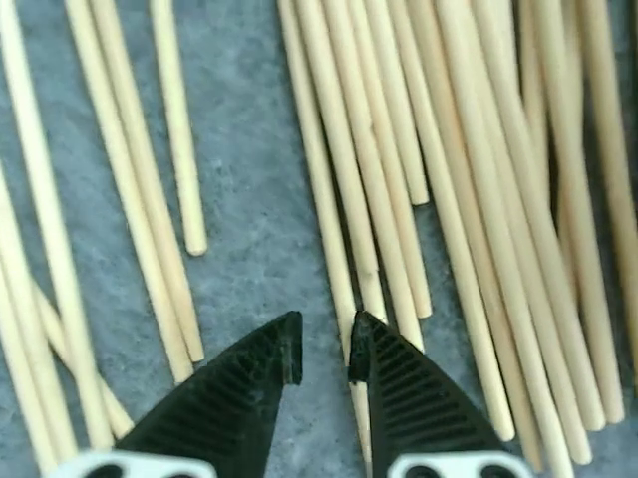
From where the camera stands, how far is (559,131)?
12.0cm

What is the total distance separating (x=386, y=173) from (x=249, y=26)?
5.5 centimetres

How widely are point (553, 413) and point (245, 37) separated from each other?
136 mm

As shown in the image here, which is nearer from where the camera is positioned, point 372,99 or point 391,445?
point 391,445

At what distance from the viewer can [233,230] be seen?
0.130m

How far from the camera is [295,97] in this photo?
0.123 m

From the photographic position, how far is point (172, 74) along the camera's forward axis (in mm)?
122

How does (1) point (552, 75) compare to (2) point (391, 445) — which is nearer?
(2) point (391, 445)

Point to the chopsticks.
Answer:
(398, 188)

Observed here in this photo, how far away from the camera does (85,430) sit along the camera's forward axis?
0.449ft

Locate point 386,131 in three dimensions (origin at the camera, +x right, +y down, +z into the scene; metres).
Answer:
(0.015, -0.029, 0.120)

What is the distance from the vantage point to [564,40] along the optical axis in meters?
0.118

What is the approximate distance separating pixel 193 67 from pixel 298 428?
0.110 metres

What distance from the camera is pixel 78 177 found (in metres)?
0.129

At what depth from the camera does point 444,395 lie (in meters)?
0.093

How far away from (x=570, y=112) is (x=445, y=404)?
0.083 m

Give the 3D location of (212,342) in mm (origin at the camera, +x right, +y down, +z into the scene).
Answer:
(-35, 31, 135)
